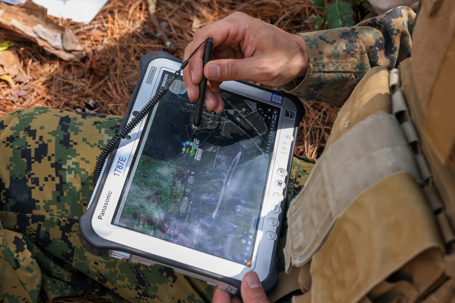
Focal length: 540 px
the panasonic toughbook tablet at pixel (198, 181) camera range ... 23.0 inches
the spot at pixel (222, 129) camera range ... 24.4 inches
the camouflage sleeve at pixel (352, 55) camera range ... 25.5 inches
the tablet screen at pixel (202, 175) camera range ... 23.1 inches
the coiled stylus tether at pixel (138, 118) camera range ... 23.2 inches
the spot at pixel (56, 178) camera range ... 24.4 inches
